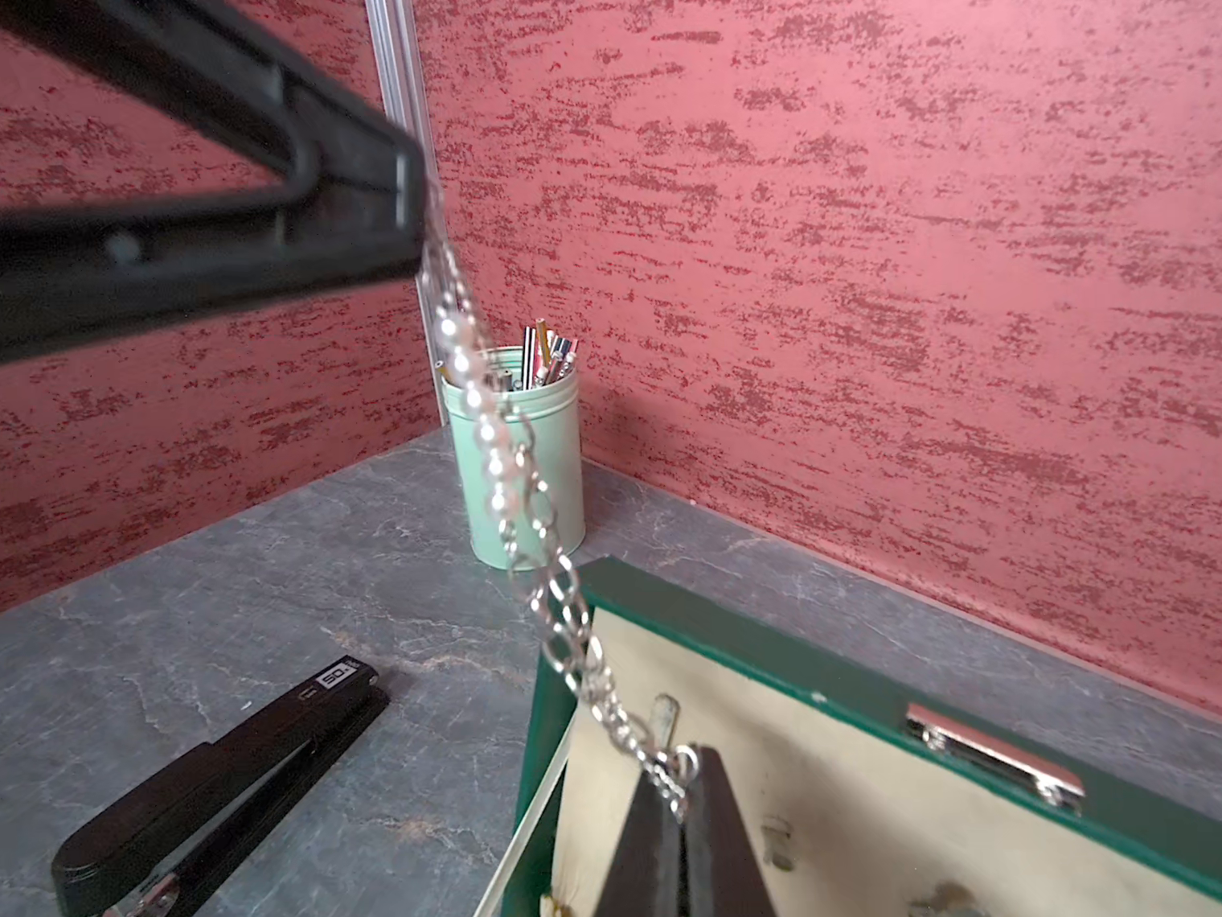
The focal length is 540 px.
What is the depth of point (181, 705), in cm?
35.7
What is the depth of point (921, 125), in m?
0.363
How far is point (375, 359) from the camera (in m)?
0.674
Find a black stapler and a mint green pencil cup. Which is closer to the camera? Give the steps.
Black stapler: at (141, 866), depth ≈ 24.1 cm
Mint green pencil cup: at (549, 404), depth ≈ 42.1 cm
Compare the depths: 24.1 < 42.1
Closer: black stapler
